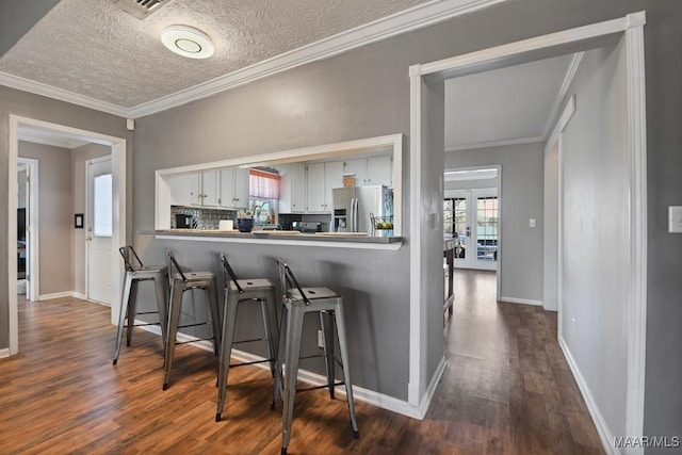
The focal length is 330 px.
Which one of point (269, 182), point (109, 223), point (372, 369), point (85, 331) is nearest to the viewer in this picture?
point (372, 369)

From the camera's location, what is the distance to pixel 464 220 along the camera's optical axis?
857 cm

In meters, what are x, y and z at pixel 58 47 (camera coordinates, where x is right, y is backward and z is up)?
(-1.97, -2.28, 1.26)

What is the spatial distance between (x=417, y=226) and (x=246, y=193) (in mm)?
3793

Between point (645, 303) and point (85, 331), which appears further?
point (85, 331)

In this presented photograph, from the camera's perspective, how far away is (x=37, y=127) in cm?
298

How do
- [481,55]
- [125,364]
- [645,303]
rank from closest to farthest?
1. [645,303]
2. [481,55]
3. [125,364]

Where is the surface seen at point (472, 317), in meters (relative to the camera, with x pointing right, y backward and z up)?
(1.65, -4.11, -1.12)

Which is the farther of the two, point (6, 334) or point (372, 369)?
point (6, 334)

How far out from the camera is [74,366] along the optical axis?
8.57ft

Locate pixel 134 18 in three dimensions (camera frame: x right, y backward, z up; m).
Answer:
(-1.22, -1.94, 1.24)

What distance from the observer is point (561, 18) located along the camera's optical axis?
62.2 inches

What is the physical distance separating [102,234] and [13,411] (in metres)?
3.10

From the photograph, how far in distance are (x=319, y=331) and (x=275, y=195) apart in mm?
4066

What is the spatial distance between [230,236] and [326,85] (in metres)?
1.38

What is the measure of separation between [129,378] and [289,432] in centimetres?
150

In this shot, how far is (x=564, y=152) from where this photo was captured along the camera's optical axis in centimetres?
302

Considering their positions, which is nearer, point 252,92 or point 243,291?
point 243,291

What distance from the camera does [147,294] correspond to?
3.45m

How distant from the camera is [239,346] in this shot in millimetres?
2748

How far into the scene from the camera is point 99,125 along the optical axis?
11.0ft

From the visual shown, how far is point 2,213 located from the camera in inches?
109

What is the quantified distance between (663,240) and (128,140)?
14.4 ft
